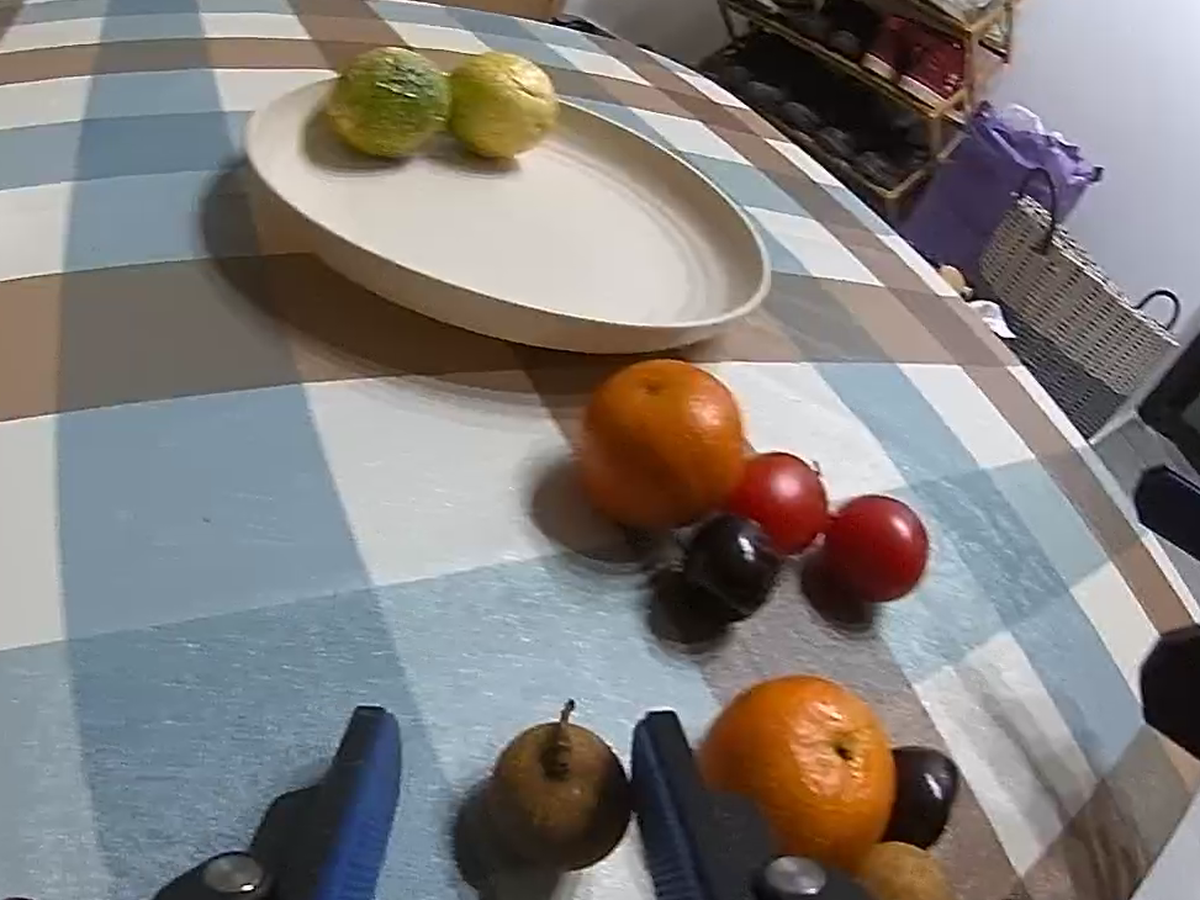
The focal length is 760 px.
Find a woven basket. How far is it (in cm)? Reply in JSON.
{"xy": [1037, 270], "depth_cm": 89.7}
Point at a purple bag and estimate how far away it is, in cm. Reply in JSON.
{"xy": [1003, 158], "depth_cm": 109.6}
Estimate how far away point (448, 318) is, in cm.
20.2
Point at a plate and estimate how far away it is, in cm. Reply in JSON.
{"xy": [598, 242], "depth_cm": 28.3}
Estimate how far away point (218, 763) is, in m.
0.12
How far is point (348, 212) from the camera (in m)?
0.24
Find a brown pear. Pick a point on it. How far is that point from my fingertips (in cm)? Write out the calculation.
Where the fingertips would meet: pixel (513, 732), depth ≈ 13.1 cm
Brown pear: pixel (558, 793), depth ≈ 11.5 cm
Ahead = object depth - fingertip depth = 11.5 - 13.1 = -1.6 cm
Right of the fingertips ≈ 0.7 cm
Down from the fingertips ≈ 0.6 cm
Total distance = √(ahead² + right² + down²) = √((-1.6)² + 0.7² + 0.6²) = 1.8 cm
